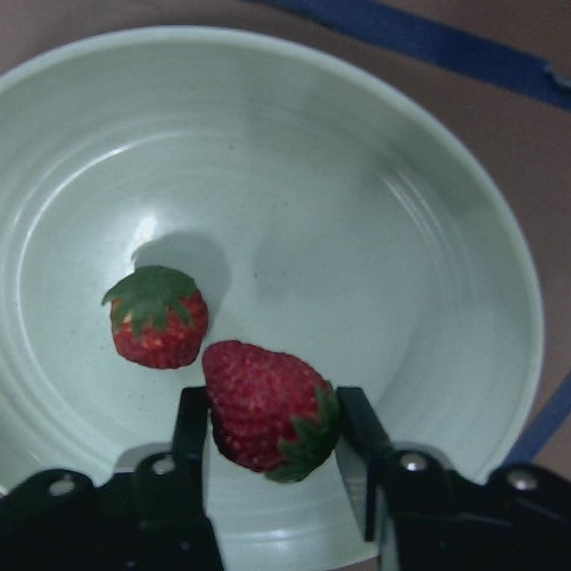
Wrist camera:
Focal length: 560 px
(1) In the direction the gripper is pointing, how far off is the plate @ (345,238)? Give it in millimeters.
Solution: 20 millimeters or so.
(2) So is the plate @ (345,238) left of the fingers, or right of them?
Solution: Right, judging by the image.
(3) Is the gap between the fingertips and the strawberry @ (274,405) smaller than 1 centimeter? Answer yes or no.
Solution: no
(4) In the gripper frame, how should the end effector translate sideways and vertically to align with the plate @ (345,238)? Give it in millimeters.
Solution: Move 22 millimeters to the right and 49 millimeters up.
